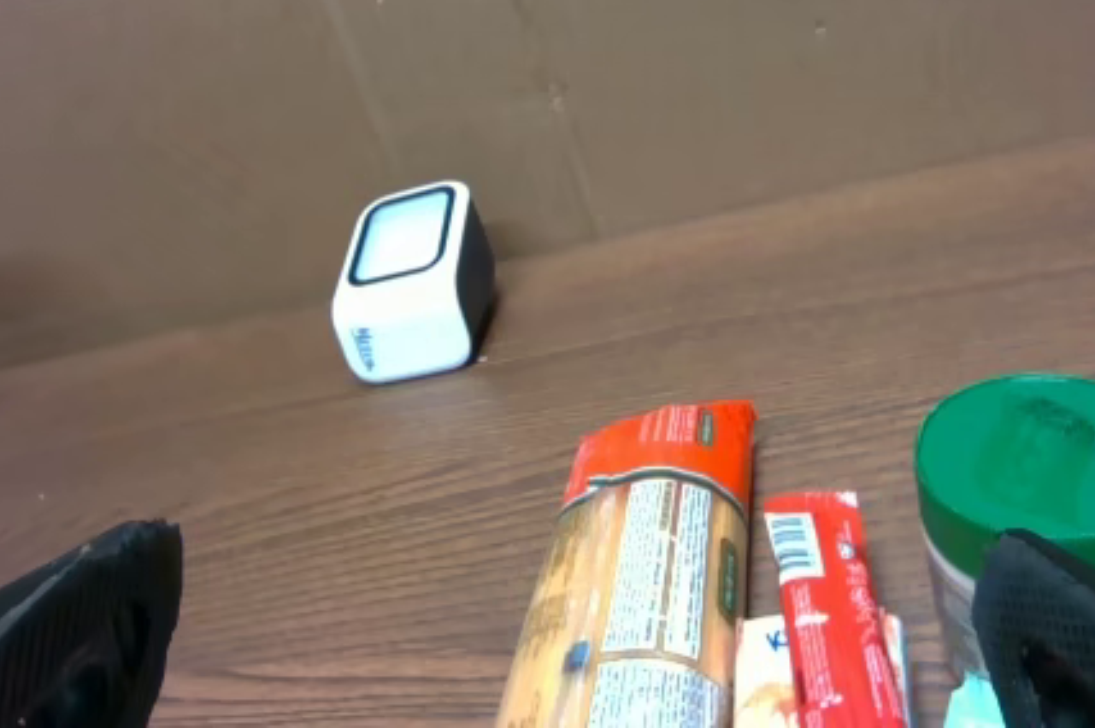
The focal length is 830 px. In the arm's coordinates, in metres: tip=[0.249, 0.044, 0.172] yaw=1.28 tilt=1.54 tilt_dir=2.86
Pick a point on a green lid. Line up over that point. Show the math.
Green lid: pixel (1047, 455)
Spot straight below the gripper: below the picture
Gap right in the picture ≈ 0.097 m
Gap up in the picture ≈ 0.107 m
Picture right, in the arm's axes = (cos(yaw), sin(yaw)) = (cos(1.28), sin(1.28)) = (0.287, 0.958)
Picture up, in the arm's axes = (-sin(yaw), cos(yaw)) = (-0.958, 0.287)
Move = gap right * picture right + gap up * picture up = 0.097 * (0.287, 0.958) + 0.107 * (-0.958, 0.287) = (-0.075, 0.124) m
Goal = tip + move = (0.249, 0.044) + (-0.075, 0.124) = (0.174, 0.168) m
Distance to move = sqrt((-0.075)^2 + 0.124^2) = 0.145 m
Lined up already (within 0.02 m)? 0.145 >= 0.02, so no
